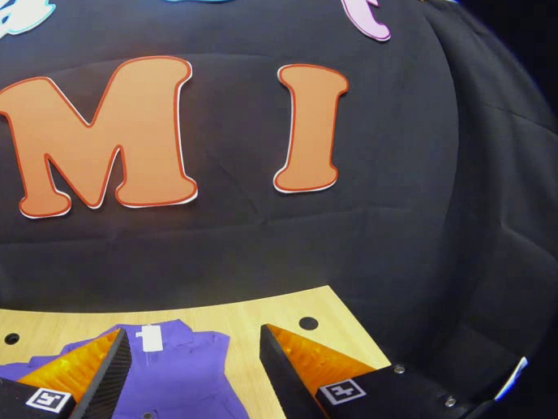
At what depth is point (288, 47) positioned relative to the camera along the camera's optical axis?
16.09 inches

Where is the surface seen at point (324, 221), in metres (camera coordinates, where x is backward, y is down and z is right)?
(-0.649, 0.031, 0.117)

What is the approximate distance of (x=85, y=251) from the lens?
423 mm

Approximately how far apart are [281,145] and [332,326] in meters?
0.529

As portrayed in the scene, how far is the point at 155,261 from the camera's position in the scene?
0.511 meters

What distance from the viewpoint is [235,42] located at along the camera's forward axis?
1.201ft

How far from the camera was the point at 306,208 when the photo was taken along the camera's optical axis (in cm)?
60.3

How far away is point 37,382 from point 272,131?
50.0 centimetres

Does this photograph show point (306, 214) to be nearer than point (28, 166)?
No

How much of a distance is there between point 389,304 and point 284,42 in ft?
3.190

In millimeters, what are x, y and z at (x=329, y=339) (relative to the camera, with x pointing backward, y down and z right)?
(-594, 362, 159)

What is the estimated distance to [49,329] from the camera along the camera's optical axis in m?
0.422

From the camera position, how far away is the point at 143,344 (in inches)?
18.81

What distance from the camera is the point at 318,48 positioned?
43.3cm

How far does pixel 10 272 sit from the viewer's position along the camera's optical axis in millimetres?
350

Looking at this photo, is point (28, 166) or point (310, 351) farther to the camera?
point (28, 166)

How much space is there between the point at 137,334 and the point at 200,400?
25.7cm

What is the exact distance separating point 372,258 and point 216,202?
1.852 ft

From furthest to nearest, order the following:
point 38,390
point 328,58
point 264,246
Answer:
point 264,246, point 328,58, point 38,390

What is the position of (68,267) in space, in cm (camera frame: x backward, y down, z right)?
(-42.3, 14.7, -45.4)

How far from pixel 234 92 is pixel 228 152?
0.125 meters

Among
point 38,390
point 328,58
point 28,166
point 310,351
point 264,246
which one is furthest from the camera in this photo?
point 264,246

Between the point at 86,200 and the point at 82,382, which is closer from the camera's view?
the point at 82,382
